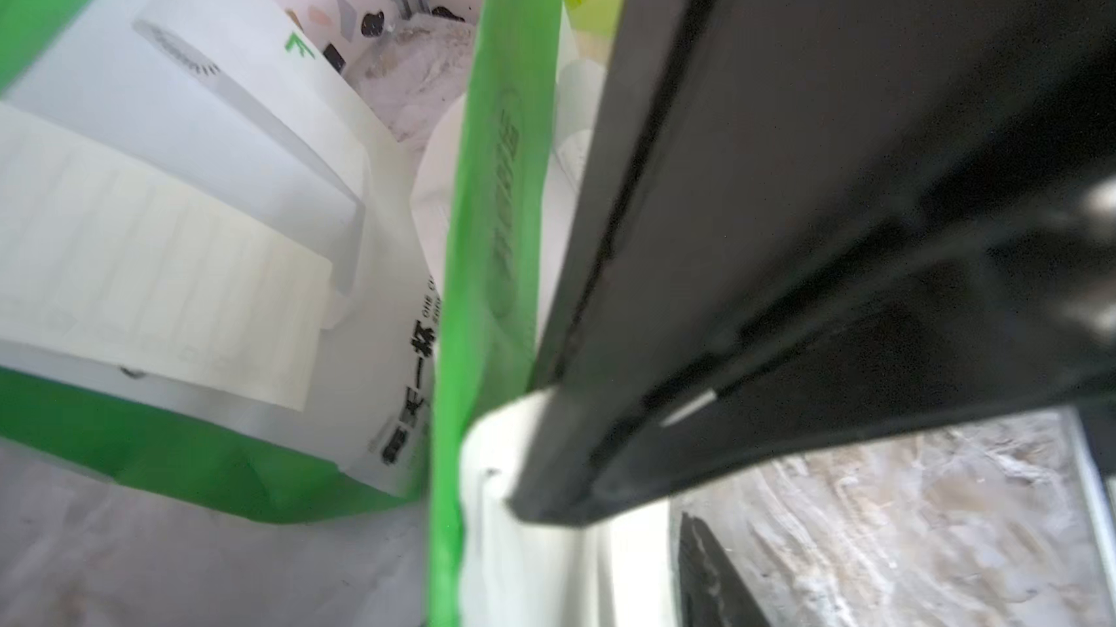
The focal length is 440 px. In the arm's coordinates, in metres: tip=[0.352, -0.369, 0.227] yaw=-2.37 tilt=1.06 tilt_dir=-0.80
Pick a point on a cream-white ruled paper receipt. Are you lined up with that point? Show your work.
Cream-white ruled paper receipt: at (129, 272)
Going straight down, the gripper lands at: (599, 584)
Offset right in the image ≈ -0.150 m
Offset up in the image ≈ 0.073 m
Image right, in the arm's axes = (cos(yaw), sin(yaw)) = (cos(-2.37), sin(-2.37)) = (-0.717, -0.697)
Image up, in the arm's axes = (-sin(yaw), cos(yaw)) = (0.697, -0.717)
Move = offset right × image right + offset up × image up = -0.150 × (-0.717, -0.697) + 0.073 × (0.697, -0.717) = (0.158, 0.052) m
New position = tip + move = (0.352, -0.369) + (0.158, 0.052) = (0.510, -0.317) m
Length of the move = √(0.158² + 0.052²) = 0.166 m
Lined up (within 0.02 m)? 0.166 ≥ 0.02, so no
